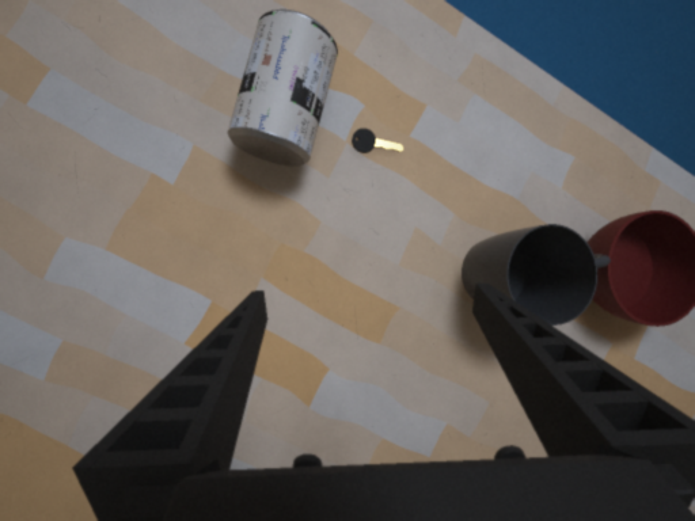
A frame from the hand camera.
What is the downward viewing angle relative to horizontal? 80 deg
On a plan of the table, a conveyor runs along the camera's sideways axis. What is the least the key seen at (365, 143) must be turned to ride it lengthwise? 0 deg
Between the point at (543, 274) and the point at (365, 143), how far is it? 9 in
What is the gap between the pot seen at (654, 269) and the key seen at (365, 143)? 9 in
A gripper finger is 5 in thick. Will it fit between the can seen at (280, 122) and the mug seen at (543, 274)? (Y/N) Y
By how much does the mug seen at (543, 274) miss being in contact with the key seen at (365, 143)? 5 in
